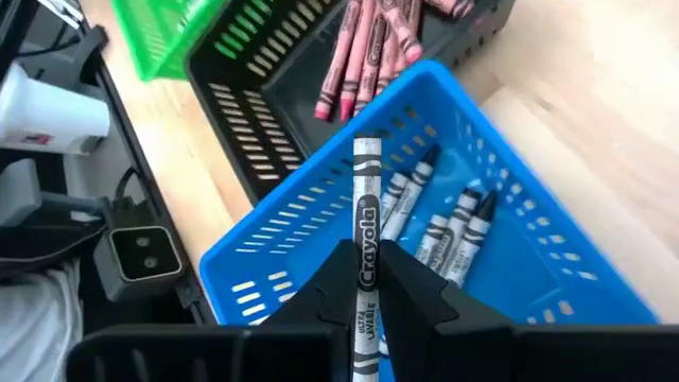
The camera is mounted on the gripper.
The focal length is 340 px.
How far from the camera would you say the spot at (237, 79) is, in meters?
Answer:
0.221 m
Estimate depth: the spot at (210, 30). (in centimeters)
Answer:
19.4 cm
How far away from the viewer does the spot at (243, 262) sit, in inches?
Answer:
7.5 in
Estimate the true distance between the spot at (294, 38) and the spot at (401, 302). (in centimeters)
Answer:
19.1 cm
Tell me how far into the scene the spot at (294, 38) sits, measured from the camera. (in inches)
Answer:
8.6 in
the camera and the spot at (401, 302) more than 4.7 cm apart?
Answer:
yep
